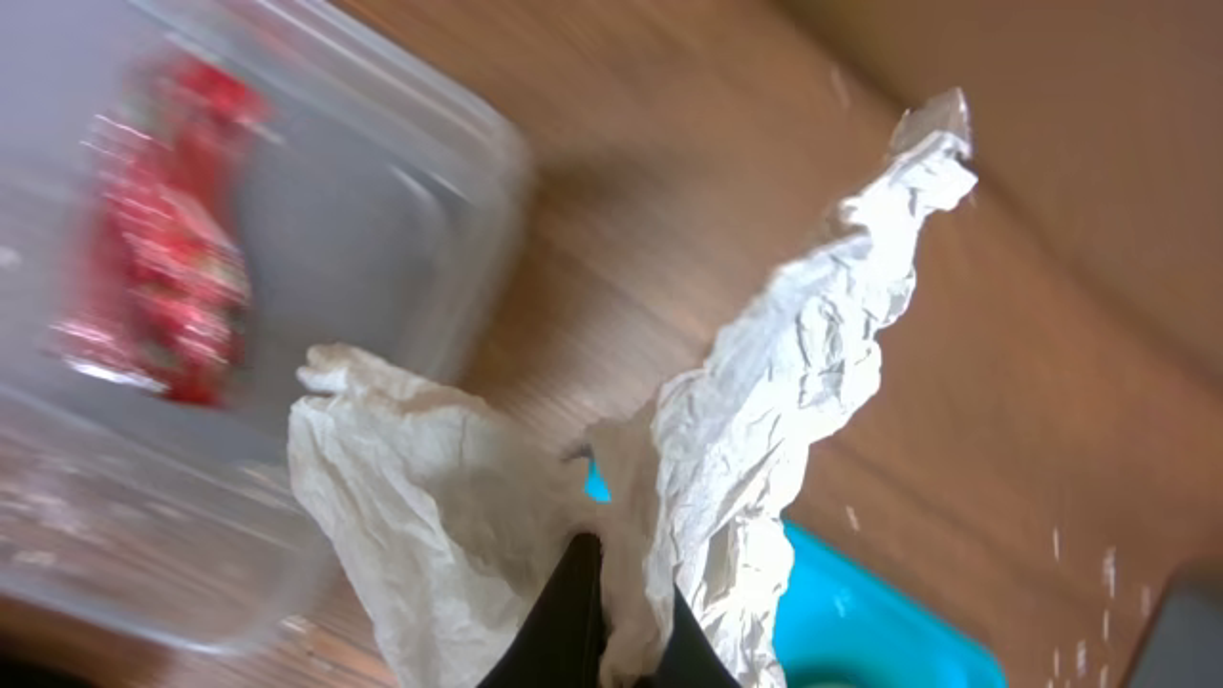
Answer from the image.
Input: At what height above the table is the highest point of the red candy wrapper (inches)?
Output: Around 1.3 inches.
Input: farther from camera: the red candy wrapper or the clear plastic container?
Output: The clear plastic container.
